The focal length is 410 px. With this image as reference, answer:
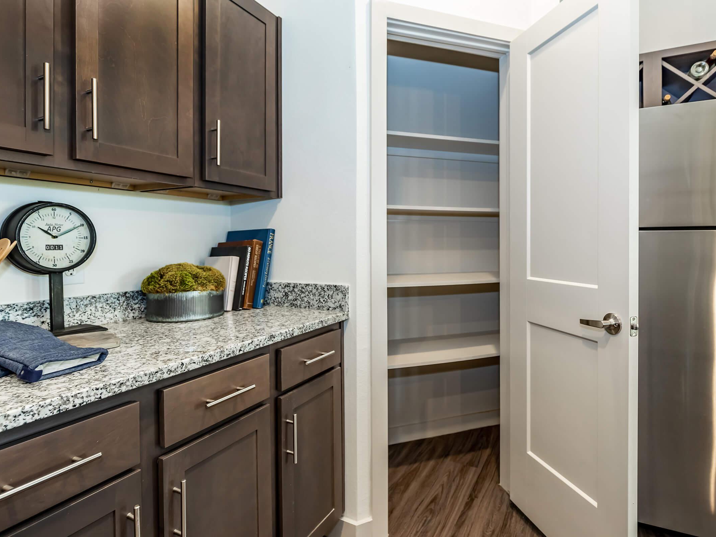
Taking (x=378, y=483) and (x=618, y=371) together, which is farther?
(x=378, y=483)

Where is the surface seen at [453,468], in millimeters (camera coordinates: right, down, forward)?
(507, 1065, 2193)

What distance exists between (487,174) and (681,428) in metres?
1.61

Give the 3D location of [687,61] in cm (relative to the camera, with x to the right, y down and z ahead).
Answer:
(136, -85, 172)

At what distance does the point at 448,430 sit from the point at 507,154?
1.69 meters

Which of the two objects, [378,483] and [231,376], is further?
[378,483]

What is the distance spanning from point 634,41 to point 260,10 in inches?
52.8

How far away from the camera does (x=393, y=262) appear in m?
2.39

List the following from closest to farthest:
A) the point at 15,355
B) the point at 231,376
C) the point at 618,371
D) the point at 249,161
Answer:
the point at 15,355, the point at 231,376, the point at 618,371, the point at 249,161

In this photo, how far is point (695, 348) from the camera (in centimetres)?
154

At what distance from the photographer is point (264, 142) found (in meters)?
1.68

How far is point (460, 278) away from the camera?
90.8 inches

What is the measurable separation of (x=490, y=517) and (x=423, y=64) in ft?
7.78

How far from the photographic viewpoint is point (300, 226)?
172cm

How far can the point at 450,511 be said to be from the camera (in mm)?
1830

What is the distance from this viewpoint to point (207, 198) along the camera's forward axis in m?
1.82

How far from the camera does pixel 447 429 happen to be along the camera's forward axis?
2.59 metres

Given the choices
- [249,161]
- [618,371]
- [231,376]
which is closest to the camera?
[231,376]

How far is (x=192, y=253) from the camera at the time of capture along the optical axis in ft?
5.79

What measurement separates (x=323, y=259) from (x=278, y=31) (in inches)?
39.6

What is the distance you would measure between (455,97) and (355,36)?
1132 mm

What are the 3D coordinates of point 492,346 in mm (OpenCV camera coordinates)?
(746, 435, 2300)

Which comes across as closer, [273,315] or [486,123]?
[273,315]
